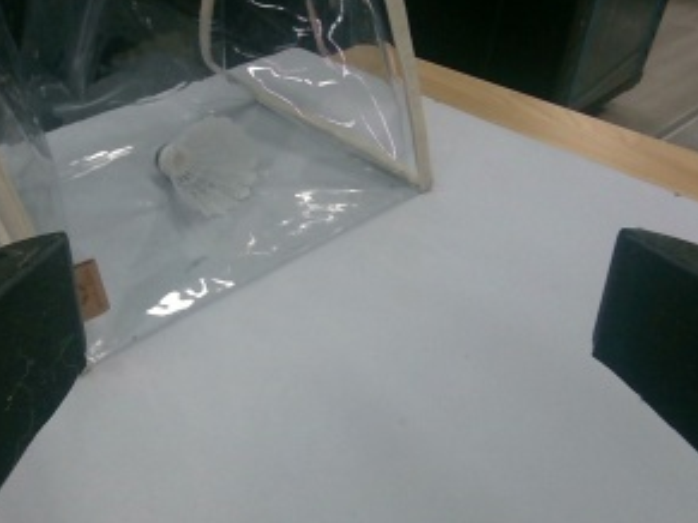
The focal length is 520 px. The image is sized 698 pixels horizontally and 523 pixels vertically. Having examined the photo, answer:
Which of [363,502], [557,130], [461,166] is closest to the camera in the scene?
[363,502]

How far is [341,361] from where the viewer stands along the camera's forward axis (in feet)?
0.839

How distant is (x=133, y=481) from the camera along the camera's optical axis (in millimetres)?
210

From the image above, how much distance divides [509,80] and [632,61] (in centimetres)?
57.8

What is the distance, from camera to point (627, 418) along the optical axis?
234 mm

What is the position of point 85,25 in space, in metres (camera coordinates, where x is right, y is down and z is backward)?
(-0.180, -0.161, -0.338)

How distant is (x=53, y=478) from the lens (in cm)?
20.9

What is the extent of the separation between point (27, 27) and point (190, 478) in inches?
11.65

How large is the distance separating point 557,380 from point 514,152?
0.659ft

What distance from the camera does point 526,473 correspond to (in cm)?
21.5

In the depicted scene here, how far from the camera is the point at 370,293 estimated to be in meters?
0.289

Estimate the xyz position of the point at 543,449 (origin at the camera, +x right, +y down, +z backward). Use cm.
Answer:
(7.9, 7.8, -22.3)

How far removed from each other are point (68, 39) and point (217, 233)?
0.170m

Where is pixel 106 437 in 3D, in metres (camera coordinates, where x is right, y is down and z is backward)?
(-0.108, 0.079, -0.224)

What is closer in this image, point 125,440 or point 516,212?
point 125,440

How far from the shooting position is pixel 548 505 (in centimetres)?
20.6

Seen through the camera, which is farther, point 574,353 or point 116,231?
point 116,231

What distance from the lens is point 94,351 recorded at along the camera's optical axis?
0.259 m

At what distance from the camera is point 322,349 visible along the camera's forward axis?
0.261 metres

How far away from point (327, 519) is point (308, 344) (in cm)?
8.6

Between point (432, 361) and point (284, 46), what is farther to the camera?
point (284, 46)

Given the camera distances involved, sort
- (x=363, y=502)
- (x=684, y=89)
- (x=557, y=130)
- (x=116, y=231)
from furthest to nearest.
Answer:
1. (x=684, y=89)
2. (x=557, y=130)
3. (x=116, y=231)
4. (x=363, y=502)
